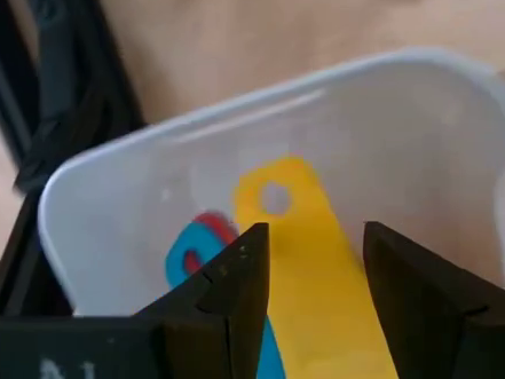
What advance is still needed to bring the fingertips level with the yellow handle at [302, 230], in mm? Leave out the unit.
8
